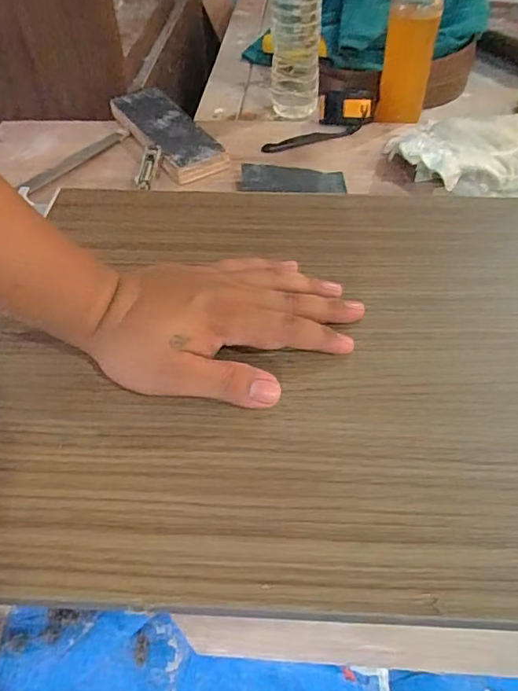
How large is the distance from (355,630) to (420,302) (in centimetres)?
48.4

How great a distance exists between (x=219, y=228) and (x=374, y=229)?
0.411 ft

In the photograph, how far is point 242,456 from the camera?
11.67 inches

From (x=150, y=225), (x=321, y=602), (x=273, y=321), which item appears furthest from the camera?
(x=150, y=225)

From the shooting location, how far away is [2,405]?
323mm

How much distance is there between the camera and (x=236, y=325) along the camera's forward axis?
0.306 metres

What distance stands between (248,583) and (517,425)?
177 millimetres

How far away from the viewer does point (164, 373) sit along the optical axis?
29.2 centimetres

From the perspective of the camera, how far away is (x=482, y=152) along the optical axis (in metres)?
0.454

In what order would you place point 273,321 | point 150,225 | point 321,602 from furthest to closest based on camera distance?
1. point 150,225
2. point 273,321
3. point 321,602

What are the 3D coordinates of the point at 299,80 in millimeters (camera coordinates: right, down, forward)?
(47, -308, 578)

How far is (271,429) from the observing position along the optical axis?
0.306 meters

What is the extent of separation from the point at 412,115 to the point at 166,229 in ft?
1.128

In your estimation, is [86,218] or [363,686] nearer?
[86,218]

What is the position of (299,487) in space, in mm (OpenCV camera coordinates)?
(22, 77, 285)

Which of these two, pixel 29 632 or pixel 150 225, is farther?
pixel 29 632

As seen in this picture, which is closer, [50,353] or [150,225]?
[50,353]

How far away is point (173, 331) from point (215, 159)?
0.881 feet

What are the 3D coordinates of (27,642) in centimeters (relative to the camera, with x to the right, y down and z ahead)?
(-39.7, 50.8, 93.3)

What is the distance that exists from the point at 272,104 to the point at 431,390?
0.442 meters

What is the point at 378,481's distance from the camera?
28.5 cm

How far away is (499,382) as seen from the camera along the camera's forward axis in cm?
32.0

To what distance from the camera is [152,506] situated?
0.925ft
